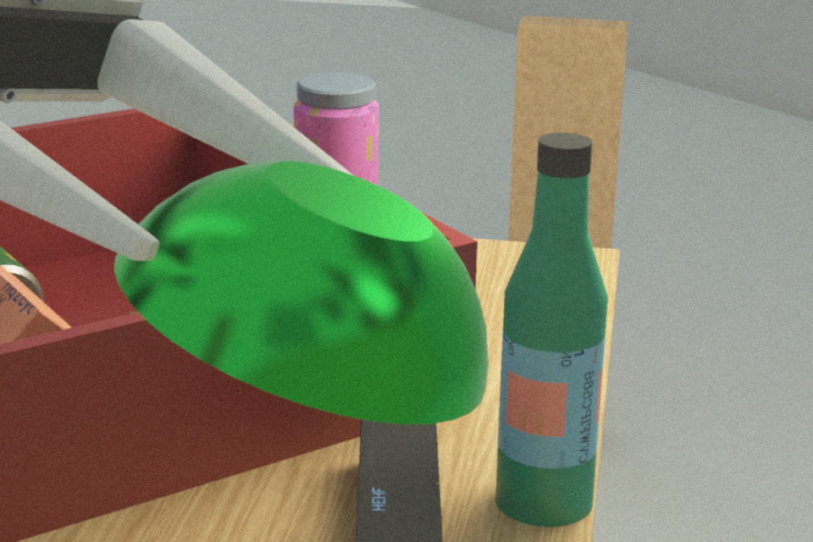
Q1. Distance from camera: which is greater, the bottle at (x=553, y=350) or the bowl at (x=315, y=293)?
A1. bottle

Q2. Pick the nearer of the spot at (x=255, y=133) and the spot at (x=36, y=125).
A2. spot at (x=255, y=133)

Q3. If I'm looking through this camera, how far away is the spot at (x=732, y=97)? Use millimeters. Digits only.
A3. 4454

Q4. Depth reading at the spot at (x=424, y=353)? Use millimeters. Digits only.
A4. 298

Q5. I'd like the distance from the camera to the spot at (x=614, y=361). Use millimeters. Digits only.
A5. 2796

